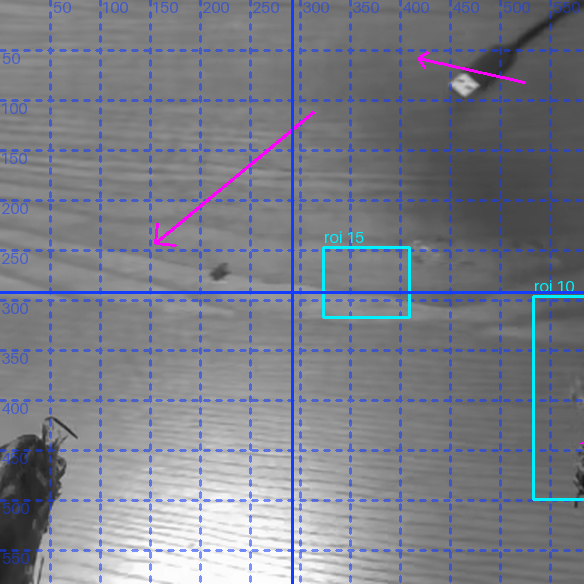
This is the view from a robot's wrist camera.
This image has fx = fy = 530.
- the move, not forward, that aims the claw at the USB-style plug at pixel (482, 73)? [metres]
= 0.100 to the right, 0.059 up
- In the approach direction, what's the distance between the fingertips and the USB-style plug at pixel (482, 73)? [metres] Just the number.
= 0.254
